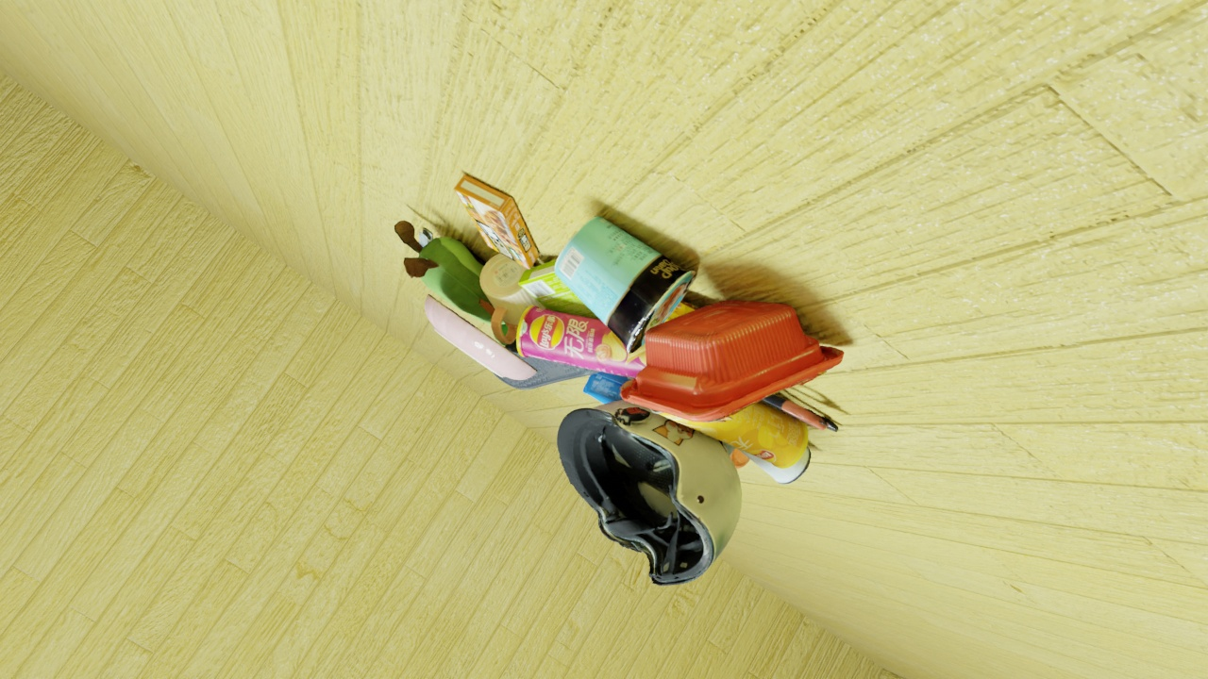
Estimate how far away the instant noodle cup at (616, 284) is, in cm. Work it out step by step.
Opposite edges: (578, 230), (666, 319)
True span: about 13.2 cm
Span in the image = sqrt((666 - 578)^2 + (319 - 230)^2) = 125 px
Focal length: about 870 px
Depth = focal length * true span / span in the image = 870 * 13.2 / 125 = 91.9 cm
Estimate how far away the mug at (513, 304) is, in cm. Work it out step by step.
Opposite edges: (492, 256), (514, 341)
True span: about 12.6 cm
Span in the image = sqrt((514 - 492)^2 + (341 - 256)^2) = 88 px
Depth = focal length * true span / span in the image = 870 * 12.6 / 88 = 124.6 cm
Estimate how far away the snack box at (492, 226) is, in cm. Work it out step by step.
Opposite edges: (471, 175), (526, 268)
True span: about 13.7 cm
Span in the image = sqrt((526 - 471)^2 + (268 - 175)^2) = 108 px
Depth = focal length * true span / span in the image = 870 * 13.7 / 108 = 110.4 cm
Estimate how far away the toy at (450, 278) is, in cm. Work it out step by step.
Opposite edges: (396, 223), (489, 323)
True span: about 21.3 cm
Span in the image = sqrt((489 - 396)^2 + (323 - 223)^2) = 137 px
Depth = focal length * true span / span in the image = 870 * 21.3 / 137 = 135.3 cm
